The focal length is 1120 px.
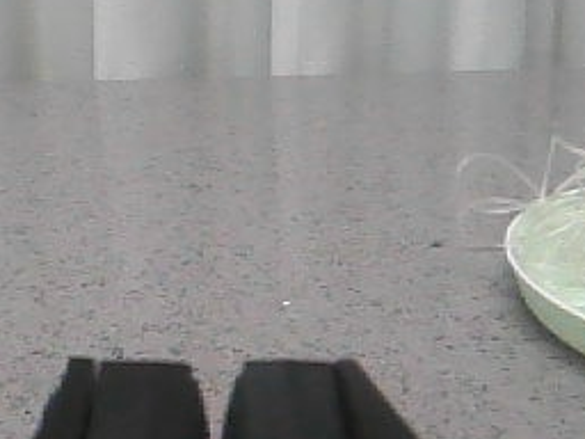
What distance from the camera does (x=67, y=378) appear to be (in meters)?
0.112

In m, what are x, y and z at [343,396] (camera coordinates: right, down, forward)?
(0.005, 0.017, 0.110)

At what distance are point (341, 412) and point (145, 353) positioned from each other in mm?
282

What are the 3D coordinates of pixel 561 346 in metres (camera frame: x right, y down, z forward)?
(0.091, 0.043, 0.390)

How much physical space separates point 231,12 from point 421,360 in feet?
1.527

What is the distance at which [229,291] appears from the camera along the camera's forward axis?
17.09 inches

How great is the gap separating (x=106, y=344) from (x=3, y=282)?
0.245ft

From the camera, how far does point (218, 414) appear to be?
0.341m

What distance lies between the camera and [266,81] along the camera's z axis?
78.7 cm

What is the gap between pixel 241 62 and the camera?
804 millimetres

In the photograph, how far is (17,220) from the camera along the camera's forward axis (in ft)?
1.676

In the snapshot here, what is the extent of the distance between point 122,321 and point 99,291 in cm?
3.1

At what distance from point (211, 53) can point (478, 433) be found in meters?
0.513

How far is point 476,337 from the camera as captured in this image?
15.58 inches

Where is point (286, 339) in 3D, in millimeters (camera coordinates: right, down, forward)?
(-2, 42, 394)

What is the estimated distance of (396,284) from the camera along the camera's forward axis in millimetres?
439

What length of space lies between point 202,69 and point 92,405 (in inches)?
27.94

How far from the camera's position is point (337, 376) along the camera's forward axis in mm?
115
